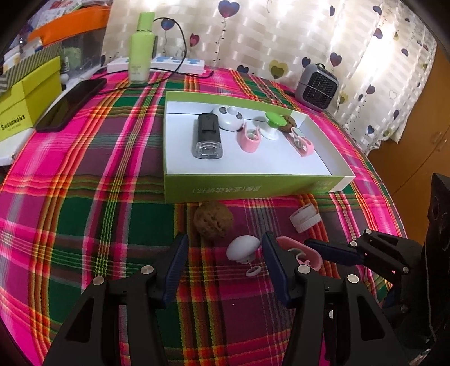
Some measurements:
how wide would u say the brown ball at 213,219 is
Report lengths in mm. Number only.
27
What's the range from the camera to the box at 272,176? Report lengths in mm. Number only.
137
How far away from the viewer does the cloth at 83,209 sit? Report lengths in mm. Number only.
112
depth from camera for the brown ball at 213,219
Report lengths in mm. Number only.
119
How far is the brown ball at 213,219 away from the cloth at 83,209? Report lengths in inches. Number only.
4.5
